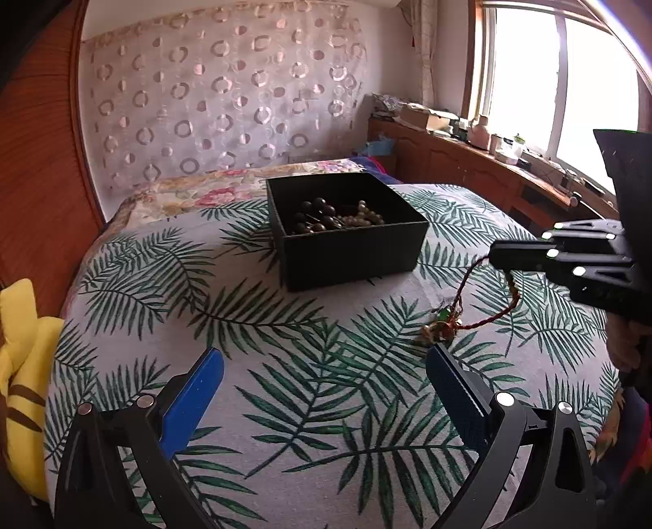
camera range to the point at <446, 428> - 12.6 centimeters
measured depth of the point at <497, 400> - 6.0 centimeters
the point at <224, 347> range from camera - 16.7 centimeters
camera range to the point at <233, 392> - 14.2 centimeters
